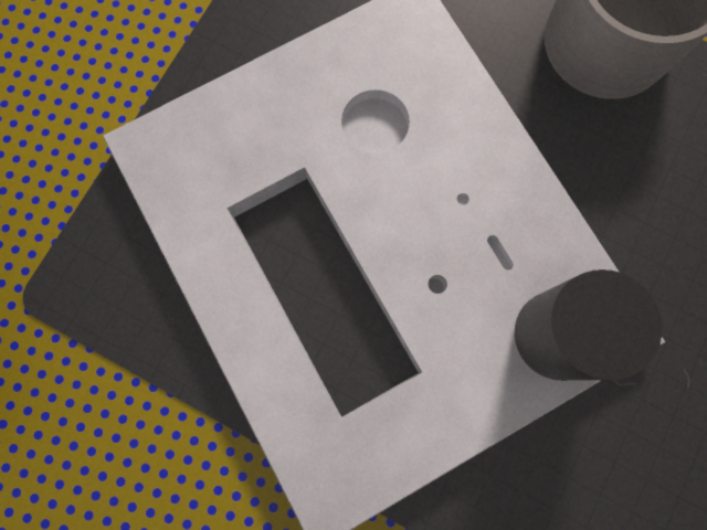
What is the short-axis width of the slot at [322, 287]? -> 42 mm.
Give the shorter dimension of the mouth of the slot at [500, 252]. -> 5 mm.
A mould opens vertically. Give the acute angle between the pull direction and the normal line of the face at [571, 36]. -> 89°.
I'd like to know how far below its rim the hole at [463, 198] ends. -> 4 mm.
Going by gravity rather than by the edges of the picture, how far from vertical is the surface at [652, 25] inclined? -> 90°.
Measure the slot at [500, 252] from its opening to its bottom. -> 6 mm.
